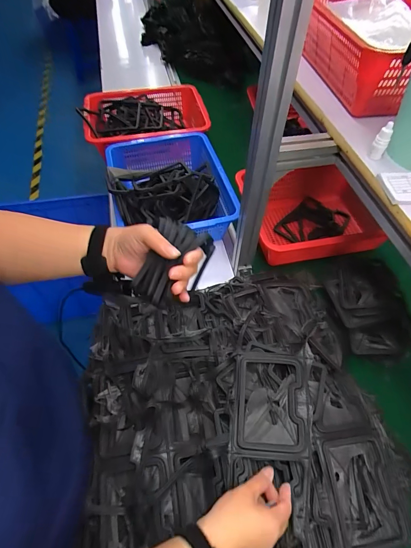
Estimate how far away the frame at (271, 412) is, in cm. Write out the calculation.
Endpoints: (270, 353), (270, 454)
Real size ≈ 17.2 cm
Size in pixels = 454 - 353 = 101 px
Focal length ≈ 320 px
Depth = focal length · real size / size in pixels = 320 · 17.2 / 101 = 54.5 cm
